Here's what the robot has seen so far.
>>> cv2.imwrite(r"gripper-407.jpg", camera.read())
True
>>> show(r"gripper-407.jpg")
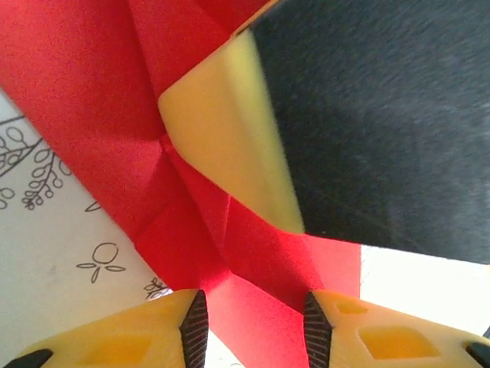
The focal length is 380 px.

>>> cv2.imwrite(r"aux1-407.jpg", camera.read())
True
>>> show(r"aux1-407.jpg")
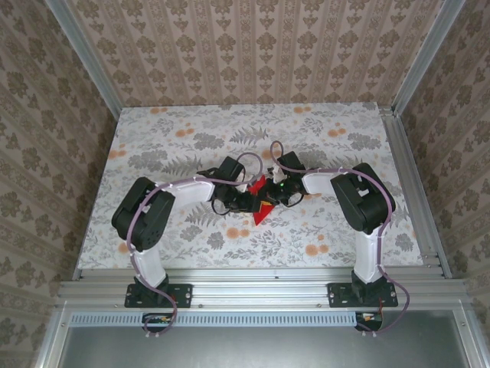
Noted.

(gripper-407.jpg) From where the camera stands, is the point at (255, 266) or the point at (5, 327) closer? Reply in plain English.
The nearer one is the point at (5, 327).
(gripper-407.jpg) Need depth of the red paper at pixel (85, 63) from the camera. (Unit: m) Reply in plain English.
0.078 m, roughly.
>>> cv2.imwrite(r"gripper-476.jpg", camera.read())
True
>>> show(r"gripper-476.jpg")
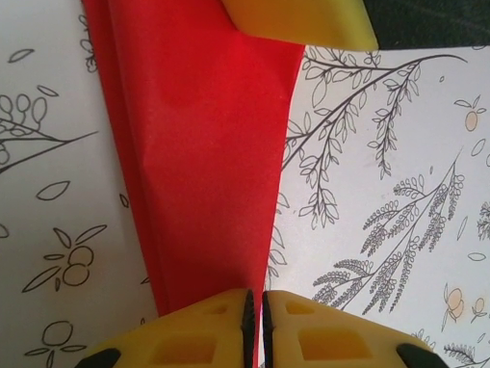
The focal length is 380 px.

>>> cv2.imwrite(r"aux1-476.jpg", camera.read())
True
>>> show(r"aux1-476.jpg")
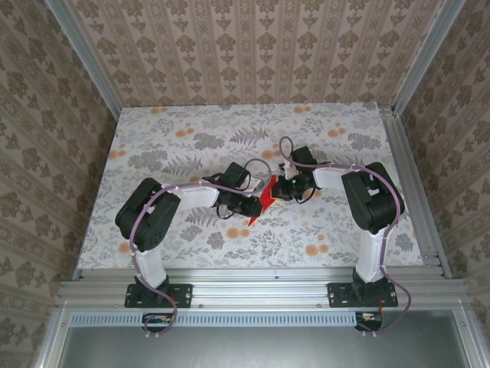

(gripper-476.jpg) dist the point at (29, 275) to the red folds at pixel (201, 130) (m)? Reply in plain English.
~0.047 m
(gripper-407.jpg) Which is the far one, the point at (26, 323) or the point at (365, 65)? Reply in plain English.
The point at (26, 323) is the more distant one.
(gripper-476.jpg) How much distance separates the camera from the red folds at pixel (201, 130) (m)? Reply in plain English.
Estimated at 0.088 m.
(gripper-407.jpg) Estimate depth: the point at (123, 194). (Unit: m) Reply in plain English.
Around 0.090 m.
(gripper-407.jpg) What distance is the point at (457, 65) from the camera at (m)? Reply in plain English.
Roughly 0.046 m.
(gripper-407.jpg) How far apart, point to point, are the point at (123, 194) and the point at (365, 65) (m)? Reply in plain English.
0.063 m or so.
